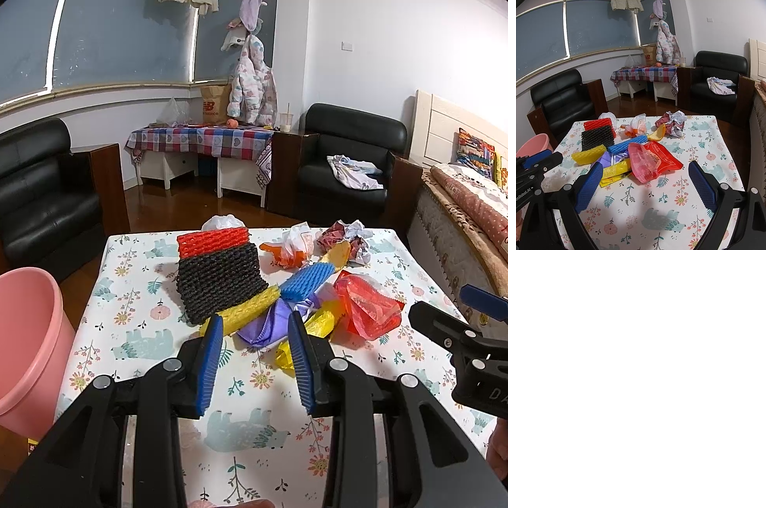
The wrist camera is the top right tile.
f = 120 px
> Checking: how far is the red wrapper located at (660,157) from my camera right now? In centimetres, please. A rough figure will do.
22 centimetres
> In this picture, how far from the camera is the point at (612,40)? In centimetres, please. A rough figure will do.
179 centimetres
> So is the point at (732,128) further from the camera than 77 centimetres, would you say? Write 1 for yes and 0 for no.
1
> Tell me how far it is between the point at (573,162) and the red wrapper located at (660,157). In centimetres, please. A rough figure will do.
23 centimetres
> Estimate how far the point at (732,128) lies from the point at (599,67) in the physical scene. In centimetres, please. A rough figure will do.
218 centimetres
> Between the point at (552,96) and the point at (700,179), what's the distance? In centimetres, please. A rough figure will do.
175 centimetres
